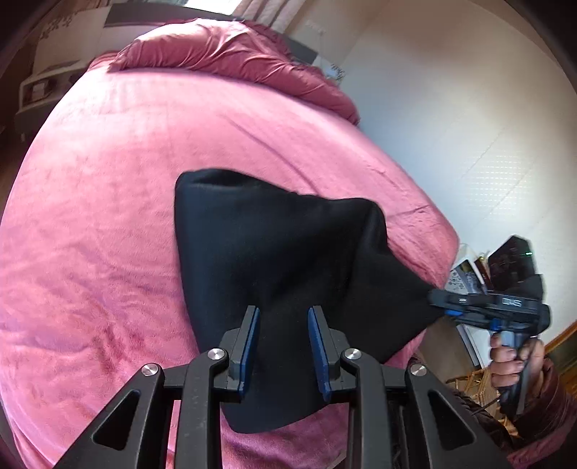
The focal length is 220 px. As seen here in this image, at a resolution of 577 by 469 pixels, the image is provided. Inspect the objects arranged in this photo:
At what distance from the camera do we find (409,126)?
161.3 centimetres

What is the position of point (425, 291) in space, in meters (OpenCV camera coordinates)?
(0.168, 0.048, 0.220)

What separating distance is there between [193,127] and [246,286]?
15.19 inches

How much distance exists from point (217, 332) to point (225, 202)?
135 millimetres

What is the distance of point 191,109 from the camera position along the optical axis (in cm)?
44.5

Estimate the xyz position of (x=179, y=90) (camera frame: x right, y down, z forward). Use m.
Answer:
(-0.327, -0.508, 0.504)

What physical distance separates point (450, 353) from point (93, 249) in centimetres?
211.4

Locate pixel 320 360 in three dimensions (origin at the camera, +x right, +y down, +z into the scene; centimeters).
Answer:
(1.5, 4.4, 8.1)

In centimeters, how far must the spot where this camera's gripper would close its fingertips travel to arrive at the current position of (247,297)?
7.0

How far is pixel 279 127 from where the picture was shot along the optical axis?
59.3 centimetres

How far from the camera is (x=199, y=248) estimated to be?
19.9 cm

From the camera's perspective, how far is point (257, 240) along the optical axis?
0.709 feet

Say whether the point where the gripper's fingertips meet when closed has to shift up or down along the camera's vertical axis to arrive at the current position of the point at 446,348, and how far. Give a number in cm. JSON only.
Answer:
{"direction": "down", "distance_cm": 74.5}

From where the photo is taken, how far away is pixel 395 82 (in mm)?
1540

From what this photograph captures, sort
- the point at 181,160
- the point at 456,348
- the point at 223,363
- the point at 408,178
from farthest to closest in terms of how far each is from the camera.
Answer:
the point at 456,348, the point at 408,178, the point at 181,160, the point at 223,363

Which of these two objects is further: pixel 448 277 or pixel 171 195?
pixel 448 277

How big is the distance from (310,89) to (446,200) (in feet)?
4.825

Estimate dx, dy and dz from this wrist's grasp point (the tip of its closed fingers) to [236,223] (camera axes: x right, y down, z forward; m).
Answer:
(-0.047, -0.063, 0.091)

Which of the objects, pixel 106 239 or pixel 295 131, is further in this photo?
pixel 295 131

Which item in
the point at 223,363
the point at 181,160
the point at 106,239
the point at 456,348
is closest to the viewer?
the point at 223,363

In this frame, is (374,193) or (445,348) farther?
(445,348)

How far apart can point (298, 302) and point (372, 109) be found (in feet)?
8.007

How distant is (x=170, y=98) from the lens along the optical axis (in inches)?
17.54

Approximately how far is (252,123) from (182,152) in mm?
277

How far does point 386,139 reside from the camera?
6.015ft

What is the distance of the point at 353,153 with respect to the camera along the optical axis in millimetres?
799

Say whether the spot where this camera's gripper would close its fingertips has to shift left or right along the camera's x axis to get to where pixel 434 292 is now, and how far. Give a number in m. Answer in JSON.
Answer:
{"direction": "right", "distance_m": 0.177}
